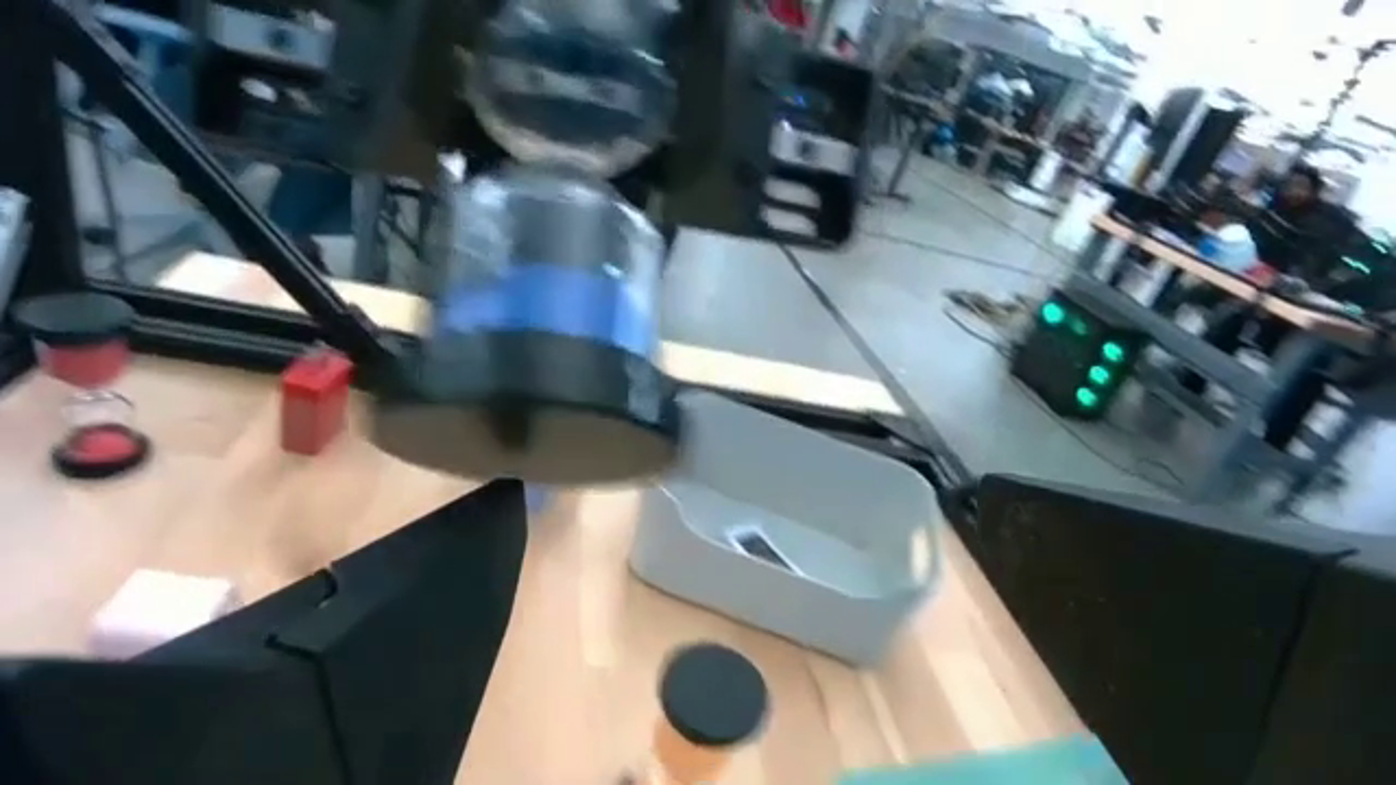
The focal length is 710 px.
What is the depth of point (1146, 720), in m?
0.075
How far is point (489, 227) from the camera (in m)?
0.085
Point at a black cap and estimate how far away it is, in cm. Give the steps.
Position in the image: (709, 685)
Opposite edges: (659, 695), (766, 695)
Span in pixels = 766 - 659 = 107 px
Physical span: about 4.5 cm
Depth = focal length * physical span / span in pixels = 710 * 4.5 / 107 = 29.9 cm
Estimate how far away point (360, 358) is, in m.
0.553
